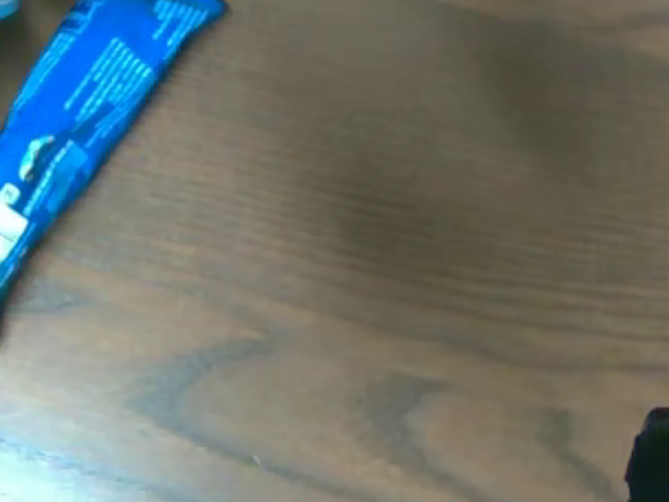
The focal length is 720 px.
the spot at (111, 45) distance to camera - 0.274 m
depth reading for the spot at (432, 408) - 0.316 m
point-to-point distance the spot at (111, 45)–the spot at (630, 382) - 0.268 m
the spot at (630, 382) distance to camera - 0.333 m
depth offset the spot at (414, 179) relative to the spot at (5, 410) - 0.046 m
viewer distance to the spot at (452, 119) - 0.340 m
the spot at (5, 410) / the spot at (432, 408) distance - 0.179 m
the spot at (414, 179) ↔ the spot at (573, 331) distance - 0.098 m
